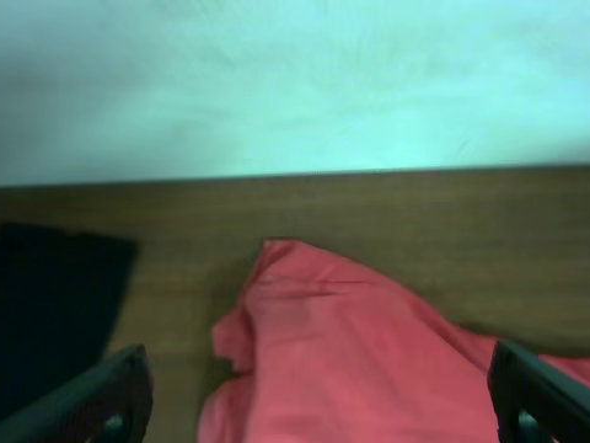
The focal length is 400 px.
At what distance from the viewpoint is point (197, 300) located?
31.8 cm

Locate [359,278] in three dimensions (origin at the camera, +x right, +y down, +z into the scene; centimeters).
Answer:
(5.0, 4.4, 30.3)

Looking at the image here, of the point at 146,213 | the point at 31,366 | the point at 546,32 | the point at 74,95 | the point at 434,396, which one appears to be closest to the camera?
the point at 546,32

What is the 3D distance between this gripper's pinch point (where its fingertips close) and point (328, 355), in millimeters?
180

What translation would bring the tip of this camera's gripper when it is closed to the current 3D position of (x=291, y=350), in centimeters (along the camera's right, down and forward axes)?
(-0.8, 5.1, 17.0)

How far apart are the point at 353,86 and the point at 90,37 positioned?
0.157 metres

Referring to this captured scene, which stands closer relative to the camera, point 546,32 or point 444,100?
point 546,32

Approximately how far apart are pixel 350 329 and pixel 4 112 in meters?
0.285

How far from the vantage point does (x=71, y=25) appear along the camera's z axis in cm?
22.5

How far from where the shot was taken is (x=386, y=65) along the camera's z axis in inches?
9.58

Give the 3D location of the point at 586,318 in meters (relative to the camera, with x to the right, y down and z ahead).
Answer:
(0.220, 0.073, 0.283)

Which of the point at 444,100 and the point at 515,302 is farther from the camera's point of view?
the point at 515,302

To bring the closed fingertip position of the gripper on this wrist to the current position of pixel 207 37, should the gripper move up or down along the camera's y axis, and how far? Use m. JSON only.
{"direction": "up", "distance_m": 0.138}

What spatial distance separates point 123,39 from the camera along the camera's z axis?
0.763 ft

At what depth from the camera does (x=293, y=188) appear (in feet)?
1.160

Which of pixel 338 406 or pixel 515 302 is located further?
pixel 515 302

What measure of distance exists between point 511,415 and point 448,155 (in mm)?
278

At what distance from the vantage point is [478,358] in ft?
0.867

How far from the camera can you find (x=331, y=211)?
0.340m

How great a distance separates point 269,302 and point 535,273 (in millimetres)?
208

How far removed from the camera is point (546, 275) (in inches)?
11.77

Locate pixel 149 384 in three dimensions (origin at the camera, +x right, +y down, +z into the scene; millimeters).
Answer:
(-35, 39, 99)

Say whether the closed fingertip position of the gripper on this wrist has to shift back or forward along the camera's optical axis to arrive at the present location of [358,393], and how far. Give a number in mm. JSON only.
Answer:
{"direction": "forward", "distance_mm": 159}

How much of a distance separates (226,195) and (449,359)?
8.74 inches

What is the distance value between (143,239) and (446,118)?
26.2 centimetres

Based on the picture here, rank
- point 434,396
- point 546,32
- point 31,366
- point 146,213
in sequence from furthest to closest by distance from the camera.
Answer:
point 146,213 > point 31,366 > point 434,396 > point 546,32

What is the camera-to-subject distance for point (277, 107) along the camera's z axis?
280mm
